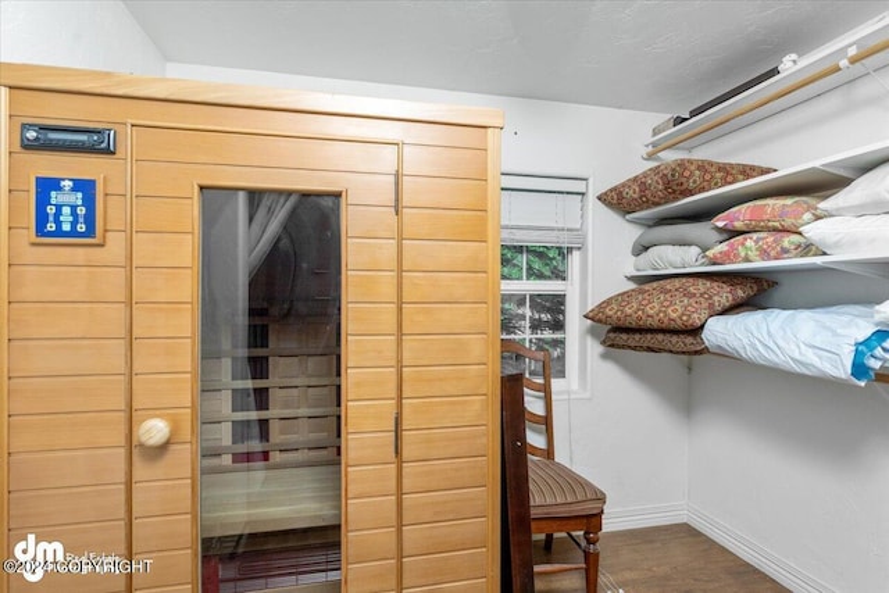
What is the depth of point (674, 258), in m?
2.145
